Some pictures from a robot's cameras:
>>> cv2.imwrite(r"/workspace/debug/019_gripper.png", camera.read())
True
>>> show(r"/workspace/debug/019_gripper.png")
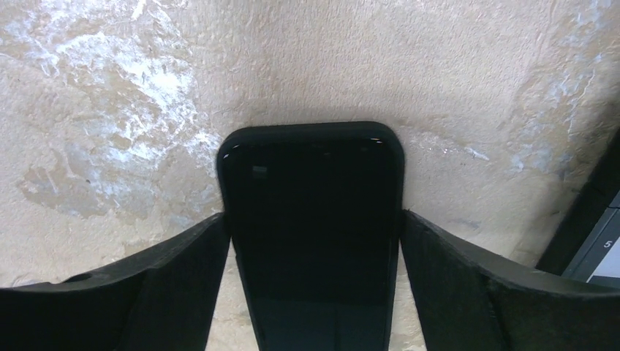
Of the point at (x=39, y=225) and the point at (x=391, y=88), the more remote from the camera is the point at (x=39, y=225).
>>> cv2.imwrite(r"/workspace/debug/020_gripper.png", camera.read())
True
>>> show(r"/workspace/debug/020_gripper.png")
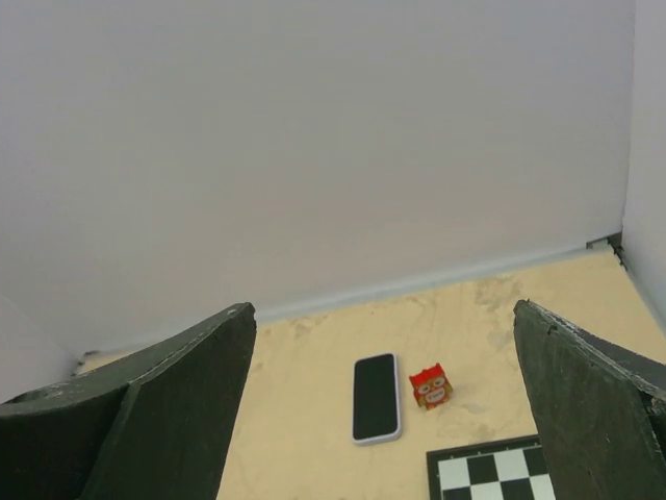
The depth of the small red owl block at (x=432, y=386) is 619 mm.
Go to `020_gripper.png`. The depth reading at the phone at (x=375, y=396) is 686 mm.
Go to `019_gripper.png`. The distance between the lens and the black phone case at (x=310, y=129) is 125 mm.
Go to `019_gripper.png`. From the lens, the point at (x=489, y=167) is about 137 mm away.
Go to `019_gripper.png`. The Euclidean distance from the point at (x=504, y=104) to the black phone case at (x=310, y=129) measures 77 mm.
